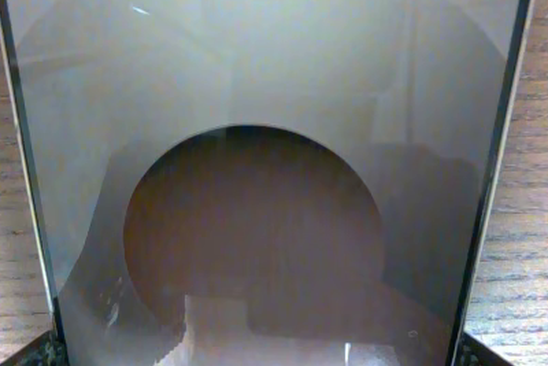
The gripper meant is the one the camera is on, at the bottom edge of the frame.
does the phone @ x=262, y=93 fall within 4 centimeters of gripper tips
no

